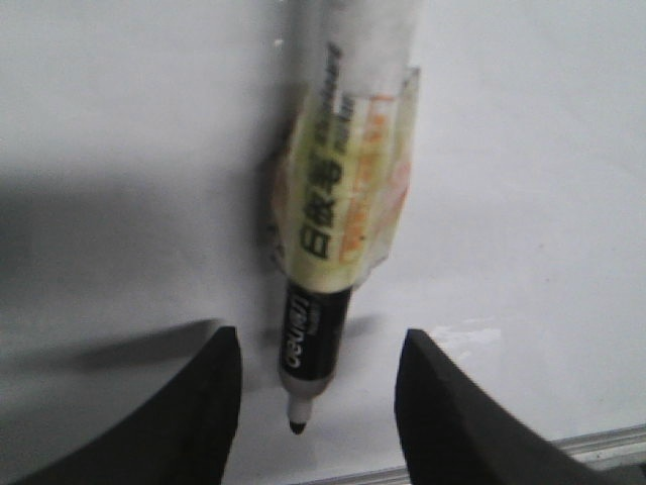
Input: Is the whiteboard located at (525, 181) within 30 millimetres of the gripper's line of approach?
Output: no
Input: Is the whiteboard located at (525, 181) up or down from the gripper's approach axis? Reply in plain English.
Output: In the gripper's frame, pointing straight at the whiteboard located at (525, 181) requires the gripper to move up.
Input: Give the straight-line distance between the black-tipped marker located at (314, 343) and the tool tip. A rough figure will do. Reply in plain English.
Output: The black-tipped marker located at (314, 343) is located 7 millimetres from the end effector's fingertips.
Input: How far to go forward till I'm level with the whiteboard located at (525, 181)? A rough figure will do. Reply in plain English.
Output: Measured along the approach axis, the fingertips are short of the whiteboard located at (525, 181) by 19 millimetres.
